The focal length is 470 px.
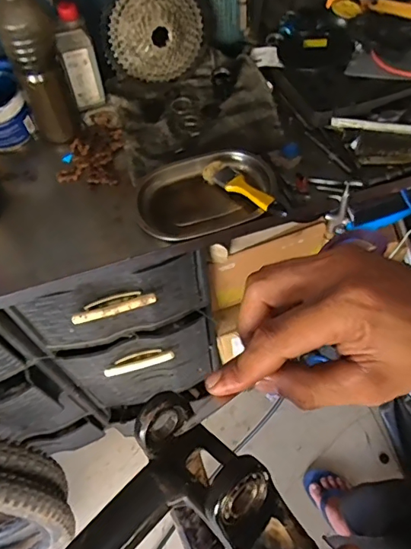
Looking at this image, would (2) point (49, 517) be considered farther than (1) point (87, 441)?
No

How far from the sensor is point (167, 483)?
0.245 m

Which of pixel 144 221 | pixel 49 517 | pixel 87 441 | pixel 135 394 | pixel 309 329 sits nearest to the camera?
pixel 309 329

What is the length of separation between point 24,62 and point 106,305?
1.284ft

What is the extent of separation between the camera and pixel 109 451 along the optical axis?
135.9 cm

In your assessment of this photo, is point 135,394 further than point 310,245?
Yes

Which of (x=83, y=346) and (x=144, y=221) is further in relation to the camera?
(x=83, y=346)

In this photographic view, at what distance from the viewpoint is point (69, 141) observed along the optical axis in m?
0.813

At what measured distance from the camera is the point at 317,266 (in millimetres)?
257

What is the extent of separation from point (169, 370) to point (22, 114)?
2.002 feet

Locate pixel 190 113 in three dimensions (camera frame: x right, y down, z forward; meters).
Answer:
(-0.027, -0.295, 0.856)

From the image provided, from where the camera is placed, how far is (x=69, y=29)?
2.403ft

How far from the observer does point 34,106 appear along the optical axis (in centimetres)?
75.9

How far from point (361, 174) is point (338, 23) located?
12.09 inches

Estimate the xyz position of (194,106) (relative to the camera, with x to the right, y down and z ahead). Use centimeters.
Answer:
(-2.0, -31.0, 86.2)

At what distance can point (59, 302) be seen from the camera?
748 millimetres

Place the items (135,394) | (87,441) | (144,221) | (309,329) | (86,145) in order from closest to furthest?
(309,329) < (144,221) < (86,145) < (135,394) < (87,441)

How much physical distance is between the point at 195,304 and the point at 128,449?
26.94 inches

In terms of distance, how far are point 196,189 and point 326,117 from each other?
0.778ft

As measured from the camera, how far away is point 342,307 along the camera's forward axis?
0.232 meters

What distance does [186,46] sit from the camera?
2.750 feet

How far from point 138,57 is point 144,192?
27.3 cm

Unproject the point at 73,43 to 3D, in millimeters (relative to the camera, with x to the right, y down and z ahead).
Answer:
(-212, -370, 746)
